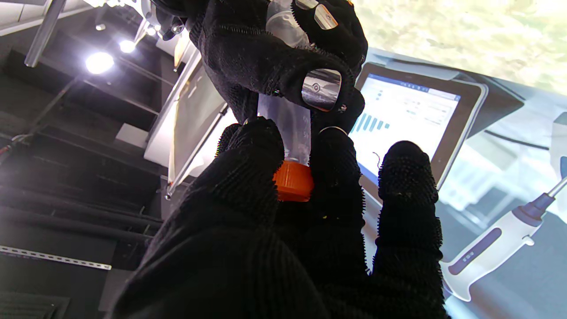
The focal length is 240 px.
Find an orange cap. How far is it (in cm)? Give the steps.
Position in the image: (292, 176)
Edge pixels: (292, 201), (294, 162)
Size in the image = √((294 − 292)² + (201 − 162)²) = 39 px
Real size ≈ 2.0 cm
Distance = focal length × real size ÷ size in the image = 240 × 2.0 ÷ 39 = 12.3 cm
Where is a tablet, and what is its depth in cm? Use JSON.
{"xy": [422, 107], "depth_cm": 67.0}
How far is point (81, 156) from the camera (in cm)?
297.9
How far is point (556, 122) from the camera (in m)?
0.458
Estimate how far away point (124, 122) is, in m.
3.897
